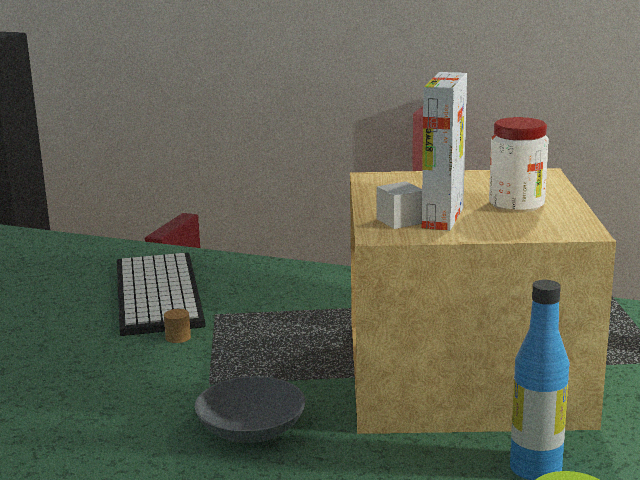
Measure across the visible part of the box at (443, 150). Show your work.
True size ≈ 18.9 cm
Opposite edges: (443, 229), (445, 72)
Size in pixels = √((445 − 443)² + (229 − 72)²) = 157 px
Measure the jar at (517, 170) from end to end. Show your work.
True size ≈ 11.9 cm
Opposite edges: (516, 211), (520, 117)
Size in pixels = √((520 − 516)² + (211 − 117)²) = 94 px
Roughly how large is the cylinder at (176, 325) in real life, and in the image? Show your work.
True size ≈ 5.0 cm
Opposite edges: (176, 309), (178, 342)
Size in pixels = √((178 − 176)² + (342 − 309)²) = 33 px
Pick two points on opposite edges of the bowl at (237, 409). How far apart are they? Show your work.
True size ≈ 13.4 cm
Opposite edges: (195, 409), (302, 409)
Size in pixels = 302 − 195 = 107 px
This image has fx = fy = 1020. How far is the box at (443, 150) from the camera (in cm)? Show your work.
Distance from the camera = focal length × true size ÷ size in pixels = 1020 × 18.9 ÷ 157 = 122.8 cm
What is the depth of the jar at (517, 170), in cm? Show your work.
Distance from the camera = focal length × true size ÷ size in pixels = 1020 × 11.9 ÷ 94 = 129.1 cm
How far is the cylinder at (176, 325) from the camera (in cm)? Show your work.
Distance from the camera = focal length × true size ÷ size in pixels = 1020 × 5.0 ÷ 33 = 154.5 cm
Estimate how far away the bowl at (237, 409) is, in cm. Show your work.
Distance from the camera = focal length × true size ÷ size in pixels = 1020 × 13.4 ÷ 107 = 127.7 cm
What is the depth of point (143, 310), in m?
1.60
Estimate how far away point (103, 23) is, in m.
4.25
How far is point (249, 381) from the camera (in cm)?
133.8
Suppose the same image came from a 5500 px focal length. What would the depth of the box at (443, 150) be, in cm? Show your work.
Distance from the camera = focal length × true size ÷ size in pixels = 5500 × 18.9 ÷ 157 = 662.1 cm
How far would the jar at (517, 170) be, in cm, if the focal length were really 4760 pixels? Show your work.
Distance from the camera = focal length × true size ÷ size in pixels = 4760 × 11.9 ÷ 94 = 602.6 cm
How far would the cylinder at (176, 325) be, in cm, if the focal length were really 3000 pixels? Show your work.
Distance from the camera = focal length × true size ÷ size in pixels = 3000 × 5.0 ÷ 33 = 454.5 cm
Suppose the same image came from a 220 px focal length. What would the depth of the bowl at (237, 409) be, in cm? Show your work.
Distance from the camera = focal length × true size ÷ size in pixels = 220 × 13.4 ÷ 107 = 27.6 cm
